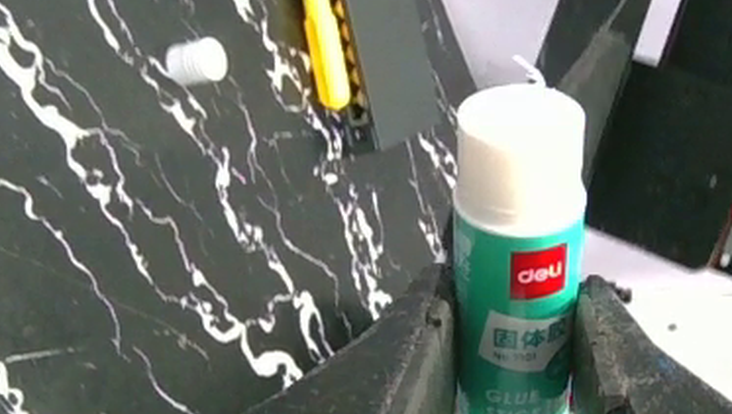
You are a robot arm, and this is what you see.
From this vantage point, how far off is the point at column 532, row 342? 12.5 centimetres
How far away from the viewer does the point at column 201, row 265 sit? 44.4 centimetres
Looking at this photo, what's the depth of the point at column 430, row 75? 63.7 centimetres
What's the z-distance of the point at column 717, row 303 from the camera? 54.0 centimetres
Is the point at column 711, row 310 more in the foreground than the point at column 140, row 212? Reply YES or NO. NO
